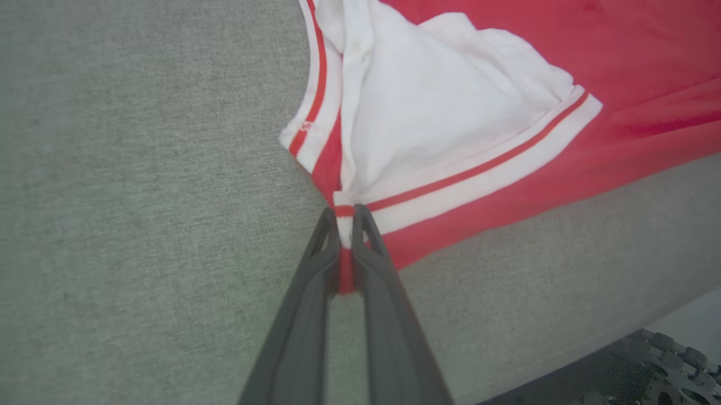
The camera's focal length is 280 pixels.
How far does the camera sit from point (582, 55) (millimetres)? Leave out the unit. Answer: 166
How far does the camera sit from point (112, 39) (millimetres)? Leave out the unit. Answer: 136
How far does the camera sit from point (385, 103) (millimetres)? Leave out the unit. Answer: 118
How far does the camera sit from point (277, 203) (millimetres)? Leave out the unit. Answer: 128
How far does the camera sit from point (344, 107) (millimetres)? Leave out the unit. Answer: 123
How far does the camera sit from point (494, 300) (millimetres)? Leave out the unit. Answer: 135
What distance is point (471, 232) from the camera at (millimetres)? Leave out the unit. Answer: 133
